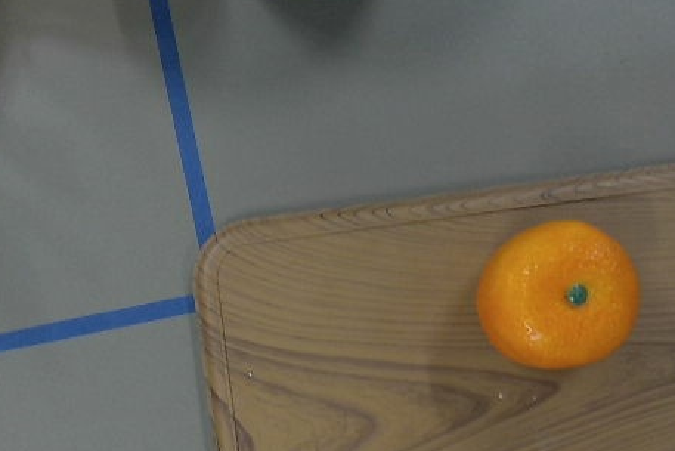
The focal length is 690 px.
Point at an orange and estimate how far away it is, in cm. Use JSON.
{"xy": [559, 289], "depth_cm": 31.0}
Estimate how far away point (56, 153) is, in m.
0.38
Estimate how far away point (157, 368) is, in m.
0.37
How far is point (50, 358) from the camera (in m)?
0.37
